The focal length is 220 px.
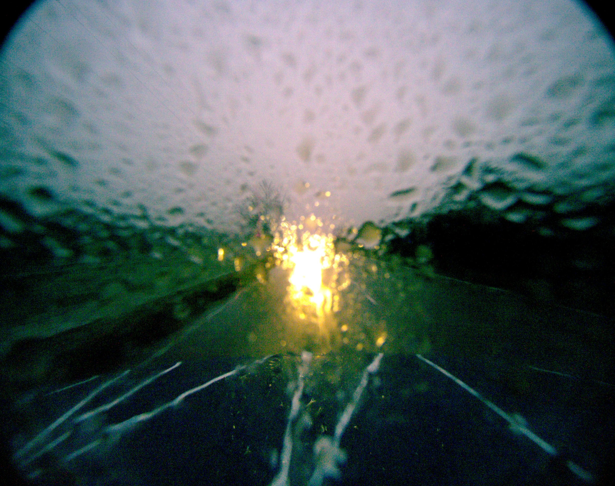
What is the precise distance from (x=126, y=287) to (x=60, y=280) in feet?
53.6

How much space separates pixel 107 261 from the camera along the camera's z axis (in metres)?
63.5

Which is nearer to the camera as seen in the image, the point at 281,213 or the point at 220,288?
the point at 220,288

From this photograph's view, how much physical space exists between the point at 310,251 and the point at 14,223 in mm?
23722

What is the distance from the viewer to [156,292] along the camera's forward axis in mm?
23286

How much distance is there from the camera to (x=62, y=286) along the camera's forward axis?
28.6m

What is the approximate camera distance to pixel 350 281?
9.09 meters

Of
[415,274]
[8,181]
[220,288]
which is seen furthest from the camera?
[8,181]

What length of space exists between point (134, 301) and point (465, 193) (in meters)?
27.9

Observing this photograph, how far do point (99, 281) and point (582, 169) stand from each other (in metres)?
49.1

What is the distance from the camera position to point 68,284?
29.7m

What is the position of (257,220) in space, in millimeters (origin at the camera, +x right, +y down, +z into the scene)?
(-6714, -3204, 28217)

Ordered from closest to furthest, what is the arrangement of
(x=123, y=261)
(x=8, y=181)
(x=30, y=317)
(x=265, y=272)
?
(x=265, y=272), (x=30, y=317), (x=8, y=181), (x=123, y=261)

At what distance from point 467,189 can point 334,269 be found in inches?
464

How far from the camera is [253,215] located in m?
29.4

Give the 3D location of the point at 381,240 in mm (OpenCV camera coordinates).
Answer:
(9929, -697, 29417)

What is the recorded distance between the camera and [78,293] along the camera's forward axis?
2418 centimetres

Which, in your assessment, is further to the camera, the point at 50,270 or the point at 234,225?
the point at 50,270

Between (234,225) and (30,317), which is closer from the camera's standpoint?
(30,317)

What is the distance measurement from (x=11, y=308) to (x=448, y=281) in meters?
31.9

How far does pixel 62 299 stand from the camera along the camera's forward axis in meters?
21.2

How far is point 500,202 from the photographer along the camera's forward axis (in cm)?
1312

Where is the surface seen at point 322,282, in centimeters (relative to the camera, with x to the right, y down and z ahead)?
(57, 154, 895)
